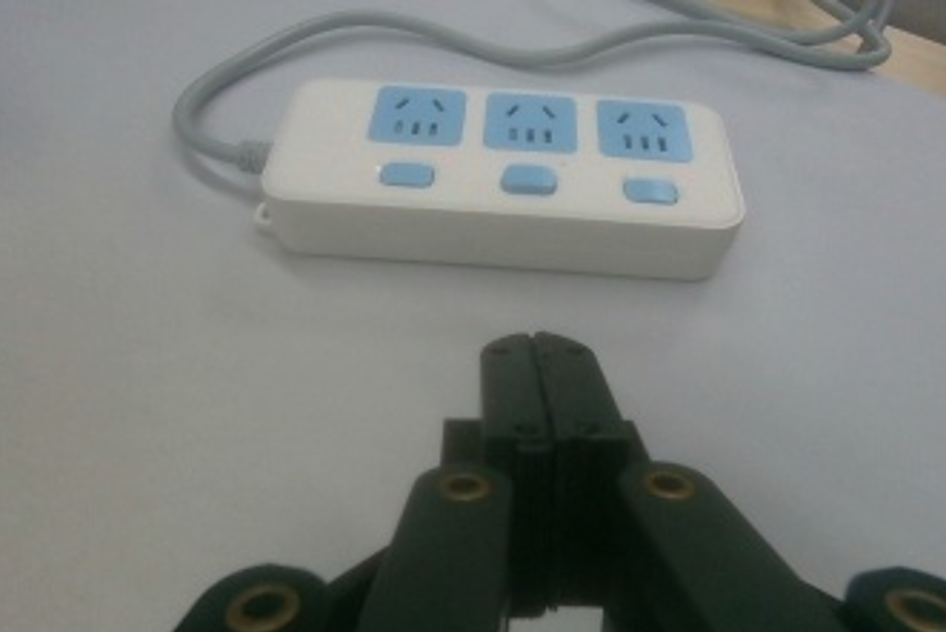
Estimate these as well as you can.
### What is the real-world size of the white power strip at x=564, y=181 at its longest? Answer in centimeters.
16.3

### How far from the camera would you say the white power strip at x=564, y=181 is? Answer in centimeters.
21.6

